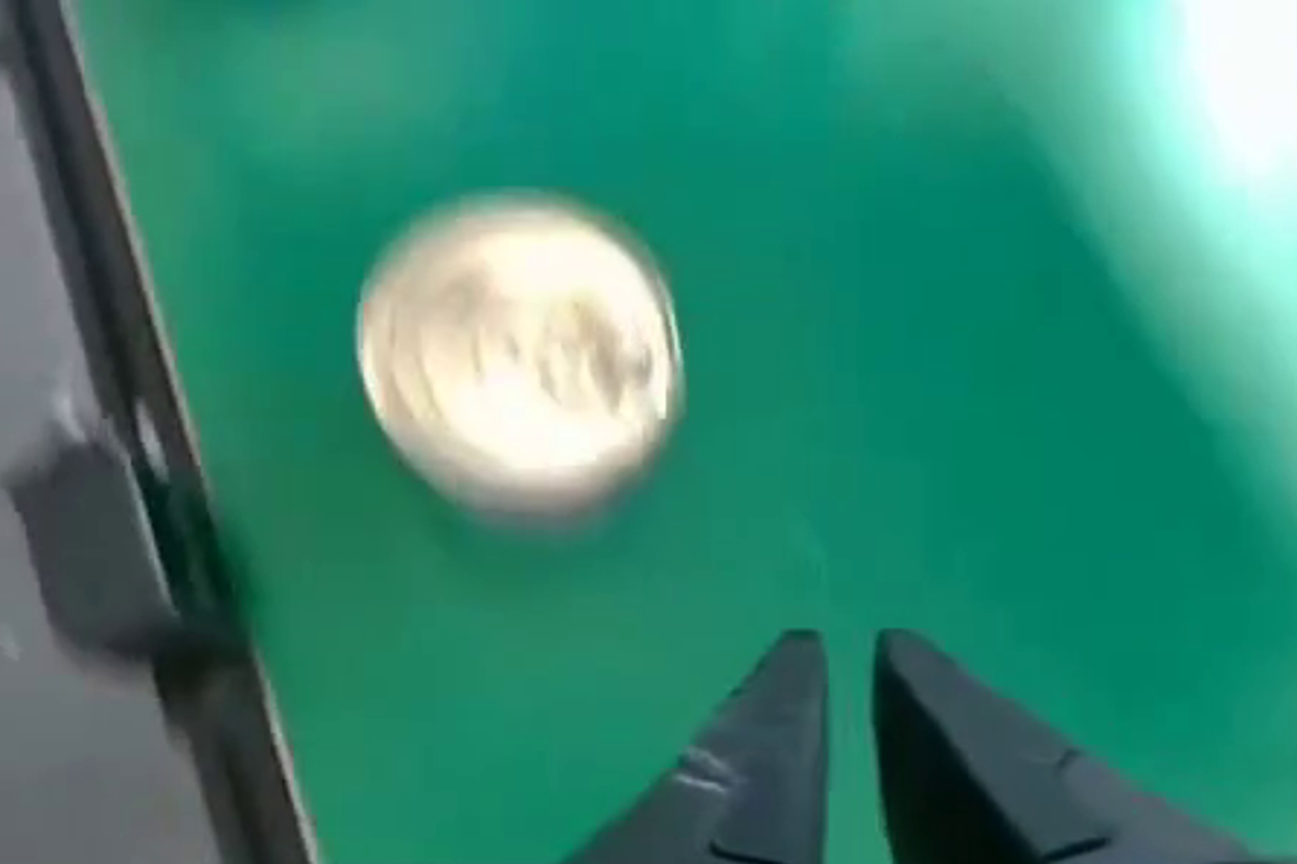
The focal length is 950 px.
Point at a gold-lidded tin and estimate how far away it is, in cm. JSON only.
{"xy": [513, 321], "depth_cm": 28.7}
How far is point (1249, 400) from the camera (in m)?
0.363
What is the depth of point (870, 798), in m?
0.291
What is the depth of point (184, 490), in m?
0.278
